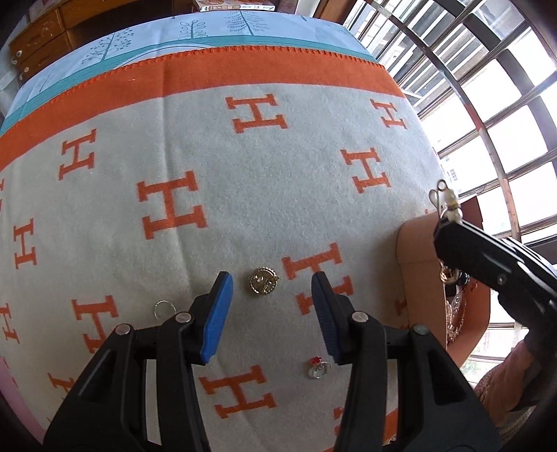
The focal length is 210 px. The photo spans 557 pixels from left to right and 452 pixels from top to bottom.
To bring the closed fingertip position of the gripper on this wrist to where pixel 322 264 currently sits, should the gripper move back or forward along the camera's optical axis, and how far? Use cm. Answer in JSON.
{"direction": "forward", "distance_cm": 2.3}

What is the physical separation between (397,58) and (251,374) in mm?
1520

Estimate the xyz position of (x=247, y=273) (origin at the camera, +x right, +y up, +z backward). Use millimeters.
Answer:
(-17, -37, -140)

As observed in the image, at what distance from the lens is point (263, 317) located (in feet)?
0.443

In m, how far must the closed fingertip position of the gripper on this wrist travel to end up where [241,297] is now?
0.028

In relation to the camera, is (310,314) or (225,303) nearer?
(225,303)

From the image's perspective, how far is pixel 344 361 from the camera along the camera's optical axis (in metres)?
0.063

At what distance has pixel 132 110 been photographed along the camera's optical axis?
0.479ft

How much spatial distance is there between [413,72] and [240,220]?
1.999 ft

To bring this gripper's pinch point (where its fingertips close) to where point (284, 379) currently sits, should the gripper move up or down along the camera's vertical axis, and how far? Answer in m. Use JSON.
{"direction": "down", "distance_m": 0.086}

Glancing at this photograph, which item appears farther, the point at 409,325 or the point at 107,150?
the point at 409,325

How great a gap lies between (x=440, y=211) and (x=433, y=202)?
4.4cm

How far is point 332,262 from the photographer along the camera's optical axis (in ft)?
0.511

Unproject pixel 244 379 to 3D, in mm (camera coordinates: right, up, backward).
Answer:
(-20, -116, -120)

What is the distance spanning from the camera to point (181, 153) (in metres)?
0.148

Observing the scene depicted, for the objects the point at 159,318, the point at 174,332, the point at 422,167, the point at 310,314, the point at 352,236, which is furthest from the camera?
the point at 422,167

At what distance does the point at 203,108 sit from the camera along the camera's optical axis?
16.2 cm

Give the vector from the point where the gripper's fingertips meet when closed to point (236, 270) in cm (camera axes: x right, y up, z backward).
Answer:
(-2.4, 0.0, -0.8)

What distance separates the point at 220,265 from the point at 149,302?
5.8 cm

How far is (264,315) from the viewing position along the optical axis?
135 mm

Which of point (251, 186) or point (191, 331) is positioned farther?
point (251, 186)

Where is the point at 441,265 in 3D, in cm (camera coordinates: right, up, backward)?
(13.0, -3.6, -12.4)

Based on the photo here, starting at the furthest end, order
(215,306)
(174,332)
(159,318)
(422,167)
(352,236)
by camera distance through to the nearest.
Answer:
(422,167) → (352,236) → (159,318) → (215,306) → (174,332)

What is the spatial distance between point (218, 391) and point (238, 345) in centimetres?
4.3

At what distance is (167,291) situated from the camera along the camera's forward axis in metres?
0.124

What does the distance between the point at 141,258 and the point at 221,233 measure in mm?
60

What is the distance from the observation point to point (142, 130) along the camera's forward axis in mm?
145
